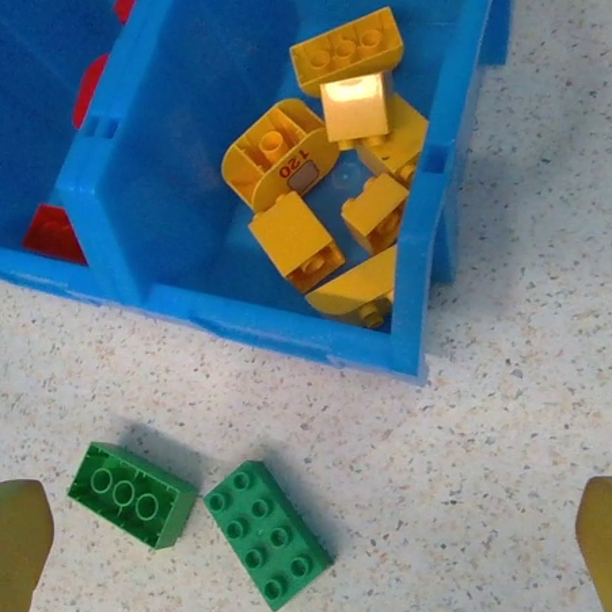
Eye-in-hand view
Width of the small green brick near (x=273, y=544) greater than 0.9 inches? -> yes
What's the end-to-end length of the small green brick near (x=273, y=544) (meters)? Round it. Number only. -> 0.06
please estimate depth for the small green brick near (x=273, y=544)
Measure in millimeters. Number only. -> 246
